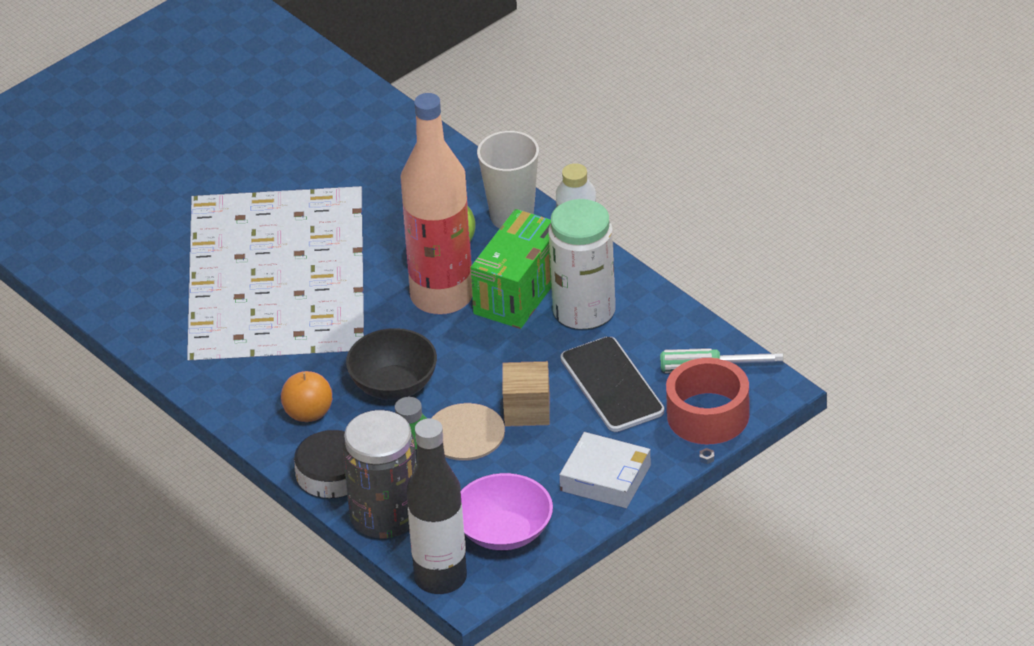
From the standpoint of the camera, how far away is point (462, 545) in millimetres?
5099

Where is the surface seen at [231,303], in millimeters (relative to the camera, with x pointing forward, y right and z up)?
(5498, -344, 24)

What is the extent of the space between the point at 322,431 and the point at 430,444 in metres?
0.318

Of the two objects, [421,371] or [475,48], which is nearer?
[421,371]

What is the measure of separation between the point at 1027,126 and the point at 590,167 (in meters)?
0.639

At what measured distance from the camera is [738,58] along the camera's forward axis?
22.235ft

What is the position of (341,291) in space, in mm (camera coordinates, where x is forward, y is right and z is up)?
(5505, -212, 38)

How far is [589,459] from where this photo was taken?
5234 mm

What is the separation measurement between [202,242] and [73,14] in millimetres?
1424

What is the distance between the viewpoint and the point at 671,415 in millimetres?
5288

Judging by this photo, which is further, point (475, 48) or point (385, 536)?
point (475, 48)

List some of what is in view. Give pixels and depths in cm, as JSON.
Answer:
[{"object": "cup", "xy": [509, 173], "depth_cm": 549.6}, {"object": "nut", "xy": [707, 453], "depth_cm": 526.7}]

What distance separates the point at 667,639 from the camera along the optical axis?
19.405 feet

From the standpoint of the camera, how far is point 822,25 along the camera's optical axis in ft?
22.394

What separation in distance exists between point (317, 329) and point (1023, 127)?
1.556 m

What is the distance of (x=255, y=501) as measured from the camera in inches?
241.54

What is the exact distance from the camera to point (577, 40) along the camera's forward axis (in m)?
6.825

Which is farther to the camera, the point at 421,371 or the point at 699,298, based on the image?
the point at 699,298
